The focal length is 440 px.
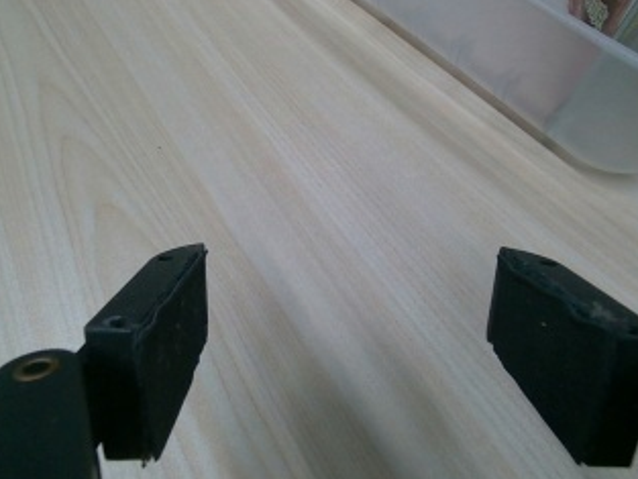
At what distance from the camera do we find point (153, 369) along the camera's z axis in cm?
6.8

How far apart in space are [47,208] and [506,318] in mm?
165

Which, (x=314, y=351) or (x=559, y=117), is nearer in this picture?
(x=314, y=351)

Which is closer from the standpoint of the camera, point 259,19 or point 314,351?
point 314,351

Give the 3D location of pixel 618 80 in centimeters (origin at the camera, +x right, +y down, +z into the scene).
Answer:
(8.7, -4.6, 13.1)

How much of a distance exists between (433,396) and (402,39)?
0.160 m

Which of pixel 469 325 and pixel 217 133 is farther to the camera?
pixel 217 133

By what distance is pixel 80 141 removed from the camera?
7.28 inches

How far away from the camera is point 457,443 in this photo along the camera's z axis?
0.125m

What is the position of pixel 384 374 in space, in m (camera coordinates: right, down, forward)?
(0.020, 0.041, 0.134)

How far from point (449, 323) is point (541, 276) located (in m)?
0.061

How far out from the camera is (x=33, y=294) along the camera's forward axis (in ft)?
0.494

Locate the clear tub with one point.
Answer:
(588, 88)

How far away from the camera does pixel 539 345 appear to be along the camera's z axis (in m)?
0.082

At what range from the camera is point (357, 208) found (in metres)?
0.164

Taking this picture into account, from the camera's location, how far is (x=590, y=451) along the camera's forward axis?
0.071 meters

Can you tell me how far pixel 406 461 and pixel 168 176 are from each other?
0.430 ft

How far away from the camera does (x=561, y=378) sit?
7.6cm
